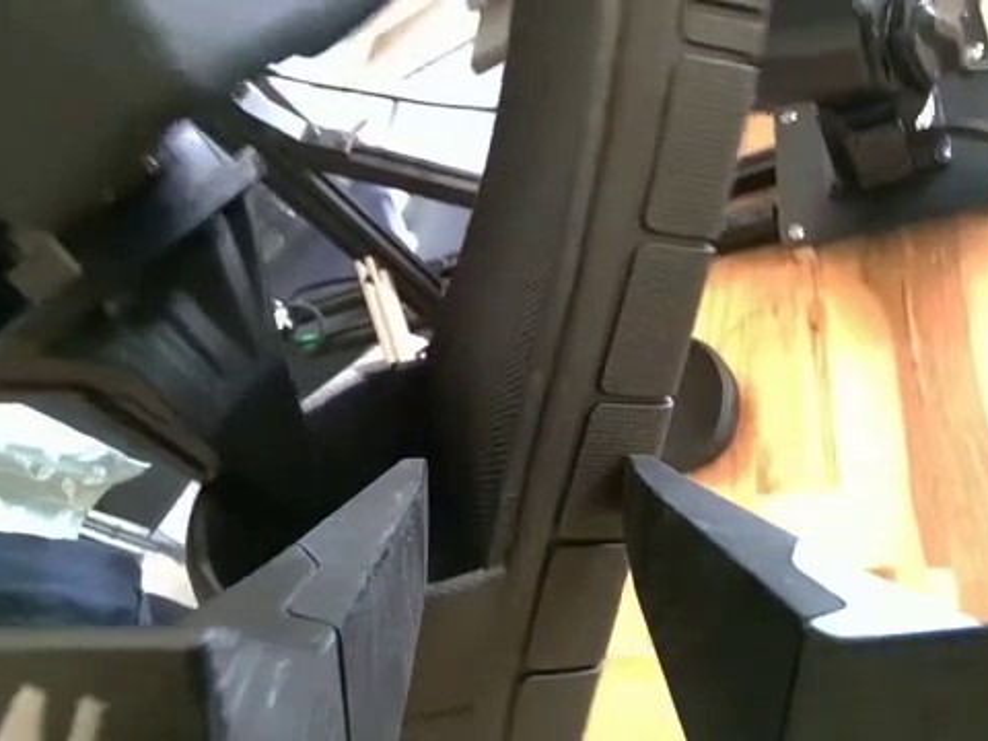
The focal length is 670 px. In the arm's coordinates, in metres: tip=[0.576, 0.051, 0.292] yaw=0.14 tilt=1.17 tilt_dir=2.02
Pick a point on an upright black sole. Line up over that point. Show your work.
Upright black sole: pixel (593, 289)
Spot straight below the gripper: (535, 486)
Error right in the picture ~ 0.023 m
Error up in the picture ~ 0.016 m
Picture right, in the arm's axes = (cos(yaw), sin(yaw)) = (cos(0.14), sin(0.14)) = (0.990, 0.140)
Picture up, in the arm's axes = (-sin(yaw), cos(yaw)) = (-0.140, 0.990)
Move = error right * picture right + error up * picture up = 0.023 * (0.990, 0.140) + 0.016 * (-0.140, 0.990) = (0.021, 0.019) m
Goal = tip + move = (0.576, 0.051) + (0.021, 0.019) = (0.597, 0.070) m
Distance to move = sqrt(0.021**2 + 0.019**2) = 0.028 m
Lined up before moving (within 0.02 m)? 0.028 >= 0.02, so no
